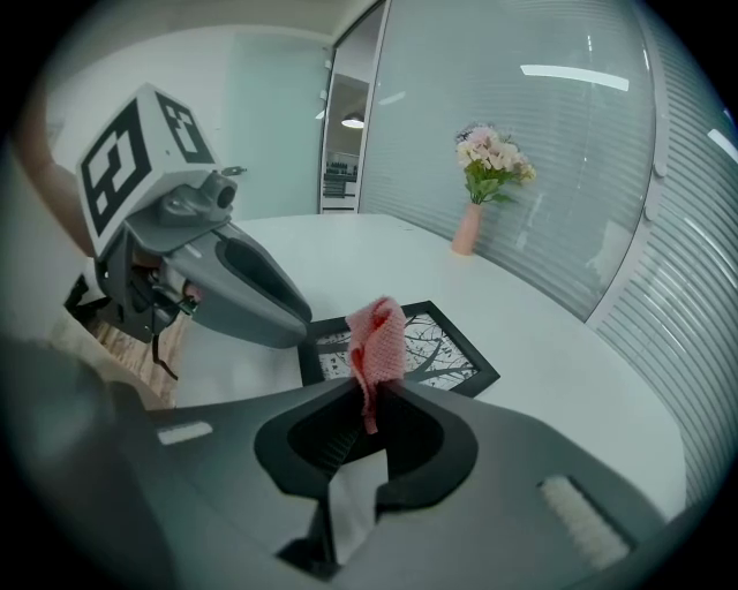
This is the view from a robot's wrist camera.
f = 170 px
I want to know how far the spot at pixel (428,209) is from the camera. Use metres. Reply in plain English.
Answer:
About 0.567 m.
Tell me if the spot at pixel (396,145) is nearer to the camera than 1.4 m.
Answer:
Yep.
Please report the distance between the lens and the spot at pixel (348,285). Use metres. Reply in plain English.
Answer:
Roughly 0.233 m from the viewpoint.
Estimate the distance that separates the spot at pixel (428,209) and the spot at pixel (518,352). Use metres. Reply in plain English.
Answer:
Somewhere around 0.543 m.
Which is more close to camera, the spot at pixel (231,176) or the spot at pixel (293,201)? Reply in plain English.
Answer:
The spot at pixel (231,176) is the nearer one.
Which sits closer to the camera, the spot at pixel (248,330) or the spot at pixel (518,352), in this frame? Reply in plain English.
Answer:
The nearer one is the spot at pixel (248,330).
Calculate the distance from the spot at pixel (396,145) to the spot at pixel (248,330). Use metres. Reply in plain English.
Answer:
approx 0.832 m
